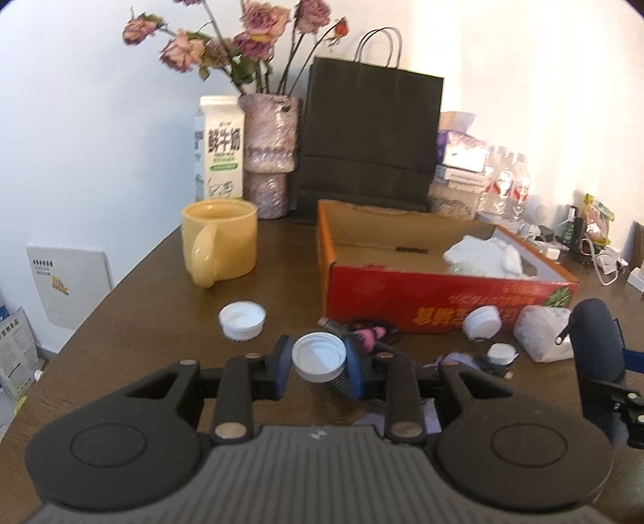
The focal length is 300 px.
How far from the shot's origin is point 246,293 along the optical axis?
1.095 feet

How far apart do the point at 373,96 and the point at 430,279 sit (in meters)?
0.40

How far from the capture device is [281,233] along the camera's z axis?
516 millimetres

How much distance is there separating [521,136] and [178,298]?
0.84 m

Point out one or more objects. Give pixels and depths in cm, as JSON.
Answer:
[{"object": "white jar", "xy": [483, 320], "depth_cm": 26.5}, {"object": "white plastic lid", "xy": [317, 356], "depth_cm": 13.3}, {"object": "yellow mug", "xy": [219, 241], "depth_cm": 32.4}, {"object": "red cardboard box", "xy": [442, 300], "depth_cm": 27.2}]

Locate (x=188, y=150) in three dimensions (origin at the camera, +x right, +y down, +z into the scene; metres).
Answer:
(-0.307, -0.276, 0.616)

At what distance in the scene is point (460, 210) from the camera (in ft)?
1.88

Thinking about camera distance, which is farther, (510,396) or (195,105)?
(195,105)

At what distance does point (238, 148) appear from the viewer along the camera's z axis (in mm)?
484

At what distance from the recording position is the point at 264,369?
0.10 metres

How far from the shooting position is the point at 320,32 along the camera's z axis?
50.6cm

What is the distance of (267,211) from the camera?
1.896 ft

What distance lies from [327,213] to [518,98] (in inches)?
24.57

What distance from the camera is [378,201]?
0.57 meters

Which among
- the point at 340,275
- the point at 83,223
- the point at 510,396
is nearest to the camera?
the point at 510,396

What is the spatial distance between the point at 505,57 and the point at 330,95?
506 mm

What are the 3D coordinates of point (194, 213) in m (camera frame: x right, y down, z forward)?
(-0.164, -0.073, 0.364)
